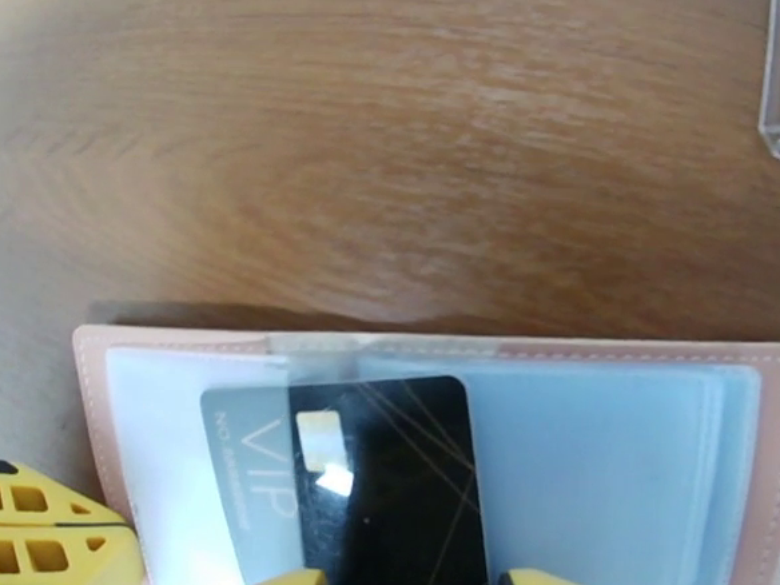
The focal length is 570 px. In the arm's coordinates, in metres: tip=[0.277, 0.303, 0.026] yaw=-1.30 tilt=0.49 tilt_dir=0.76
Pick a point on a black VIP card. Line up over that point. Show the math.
Black VIP card: pixel (396, 482)
Spot straight below the gripper: (450, 567)
Error right in the picture ~ -0.010 m
Error up in the picture ~ 0.016 m
Picture right, in the arm's axes = (cos(yaw), sin(yaw)) = (cos(-1.30), sin(-1.30)) = (0.267, -0.964)
Picture up, in the arm's axes = (-sin(yaw), cos(yaw)) = (0.964, 0.267)
Move = error right * picture right + error up * picture up = -0.010 * (0.267, -0.964) + 0.016 * (0.964, 0.267) = (0.013, 0.014) m
Target = tip + move = (0.277, 0.303) + (0.013, 0.014) = (0.290, 0.317) m
Length of the move = sqrt(0.013**2 + 0.014**2) = 0.019 m
Lined up to begin with (within 0.02 m)? 0.019 < 0.02, so yes
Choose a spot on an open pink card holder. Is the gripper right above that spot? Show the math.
Open pink card holder: pixel (776, 444)
Spot straight below the gripper: (450, 567)
Error right in the picture ~ 0.061 m
Error up in the picture ~ 0.021 m
Picture right, in the arm's axes = (cos(yaw), sin(yaw)) = (cos(-1.30), sin(-1.30)) = (0.267, -0.964)
Picture up, in the arm's axes = (-sin(yaw), cos(yaw)) = (0.964, 0.267)
Move = error right * picture right + error up * picture up = 0.061 * (0.267, -0.964) + 0.021 * (0.964, 0.267) = (0.037, -0.053) m
Target = tip + move = (0.277, 0.303) + (0.037, -0.053) = (0.314, 0.250) m
Length of the move = sqrt(0.037**2 + (-0.053)**2) = 0.065 m
Lined up (within 0.02 m)? 0.065 >= 0.02, so no
